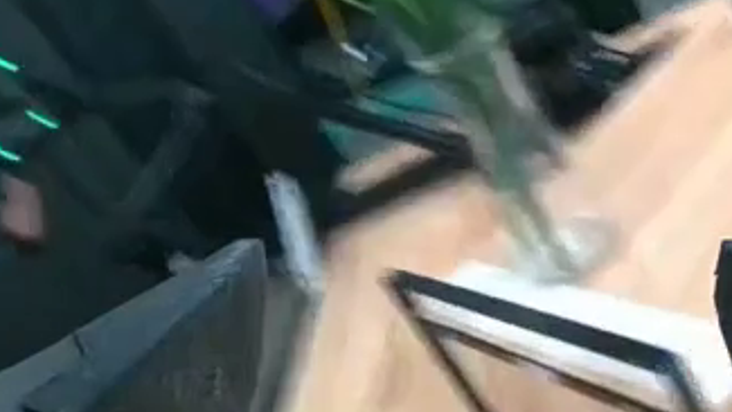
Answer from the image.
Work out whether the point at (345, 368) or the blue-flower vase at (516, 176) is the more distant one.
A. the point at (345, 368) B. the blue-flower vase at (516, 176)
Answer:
A.
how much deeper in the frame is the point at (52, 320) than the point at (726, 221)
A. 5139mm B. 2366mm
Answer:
B.
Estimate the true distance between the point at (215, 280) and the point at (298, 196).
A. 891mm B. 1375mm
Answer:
A.
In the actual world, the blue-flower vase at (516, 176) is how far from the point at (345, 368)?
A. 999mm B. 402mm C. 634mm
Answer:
B.
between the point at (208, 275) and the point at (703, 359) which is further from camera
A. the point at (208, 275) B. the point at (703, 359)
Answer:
B.
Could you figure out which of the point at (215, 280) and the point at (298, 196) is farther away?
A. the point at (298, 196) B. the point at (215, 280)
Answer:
A.
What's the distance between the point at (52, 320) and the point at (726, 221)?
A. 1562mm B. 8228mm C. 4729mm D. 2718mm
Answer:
D.
